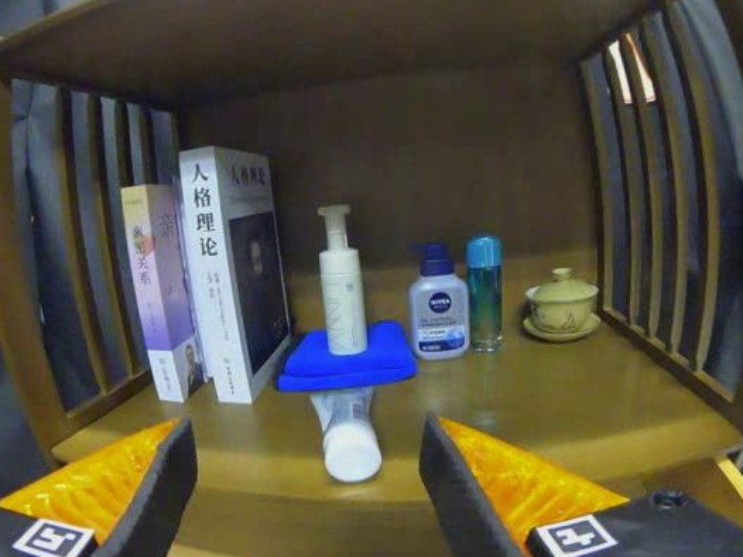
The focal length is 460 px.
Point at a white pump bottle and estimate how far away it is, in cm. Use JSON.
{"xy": [343, 297], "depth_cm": 47.8}
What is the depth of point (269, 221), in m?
0.515
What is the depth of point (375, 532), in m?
0.237
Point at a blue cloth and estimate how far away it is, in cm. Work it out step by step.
Position in the image: (319, 371)
Edge pixels: (284, 366), (409, 348)
Size in pixels = √((409 − 284)² + (366 − 348)²) = 126 px
True size ≈ 12.6 cm
Depth = focal length × true size / size in pixels = 460 × 12.6 / 126 = 46.0 cm
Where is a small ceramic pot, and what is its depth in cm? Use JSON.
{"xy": [564, 297], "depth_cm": 43.8}
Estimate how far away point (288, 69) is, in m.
0.488
